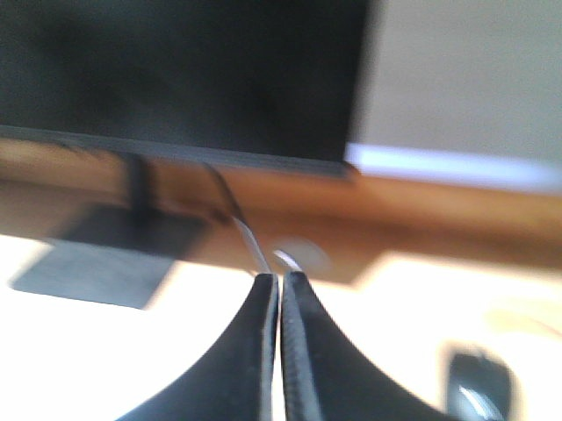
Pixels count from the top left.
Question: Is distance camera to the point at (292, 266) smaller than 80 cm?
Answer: yep

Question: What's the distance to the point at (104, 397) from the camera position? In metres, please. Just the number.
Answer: 0.35

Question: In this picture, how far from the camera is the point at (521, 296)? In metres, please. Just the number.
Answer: 0.49

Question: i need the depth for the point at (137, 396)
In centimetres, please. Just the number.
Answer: 36

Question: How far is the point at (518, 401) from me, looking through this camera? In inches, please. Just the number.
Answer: 14

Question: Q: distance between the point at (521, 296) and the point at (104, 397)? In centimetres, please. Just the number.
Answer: 44

